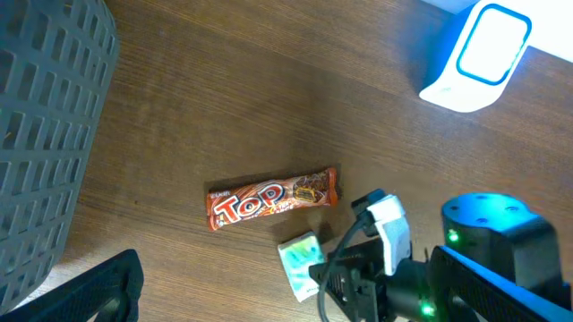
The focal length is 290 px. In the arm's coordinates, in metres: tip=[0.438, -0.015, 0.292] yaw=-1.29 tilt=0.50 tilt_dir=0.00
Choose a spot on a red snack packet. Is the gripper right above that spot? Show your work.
Red snack packet: pixel (261, 199)
Where the gripper would land: (253, 192)
Offset right in the picture ≈ 0.012 m
Offset up in the picture ≈ -0.010 m
Picture right, in the arm's axes = (cos(yaw), sin(yaw)) = (cos(-1.29), sin(-1.29)) = (0.277, -0.961)
Picture up, in the arm's axes = (-sin(yaw), cos(yaw)) = (0.961, 0.277)
Move = offset right * picture right + offset up * picture up = 0.012 * (0.277, -0.961) + (-0.010) * (0.961, 0.277) = (-0.006, -0.014) m
New position = tip + move = (0.438, -0.015) + (-0.006, -0.014) = (0.432, -0.029) m
Distance to move = sqrt((-0.006)^2 + (-0.014)^2) = 0.015 m
Lined up (within 0.02 m)? 0.015 < 0.02, so yes
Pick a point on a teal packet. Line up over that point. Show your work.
Teal packet: pixel (299, 250)
Where the gripper would land: (253, 192)
Offset right in the picture ≈ 0.063 m
Offset up in the picture ≈ -0.078 m
Picture right, in the arm's axes = (cos(yaw), sin(yaw)) = (cos(-1.29), sin(-1.29)) = (0.277, -0.961)
Picture up, in the arm's axes = (-sin(yaw), cos(yaw)) = (0.961, 0.277)
Move = offset right * picture right + offset up * picture up = 0.063 * (0.277, -0.961) + (-0.078) * (0.961, 0.277) = (-0.058, -0.082) m
New position = tip + move = (0.438, -0.015) + (-0.058, -0.082) = (0.380, -0.097) m
Distance to move = sqrt((-0.058)^2 + (-0.082)^2) = 0.100 m
Lined up to begin with (within 0.02 m)? 0.100 >= 0.02, so no
